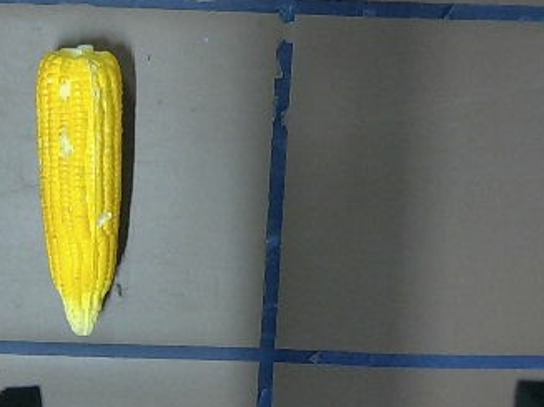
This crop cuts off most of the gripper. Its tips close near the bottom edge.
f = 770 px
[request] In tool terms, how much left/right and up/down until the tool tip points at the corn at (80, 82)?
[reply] 9.0 centimetres left, then 5.0 centimetres up
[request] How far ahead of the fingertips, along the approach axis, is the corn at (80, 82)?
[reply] 29.0 centimetres
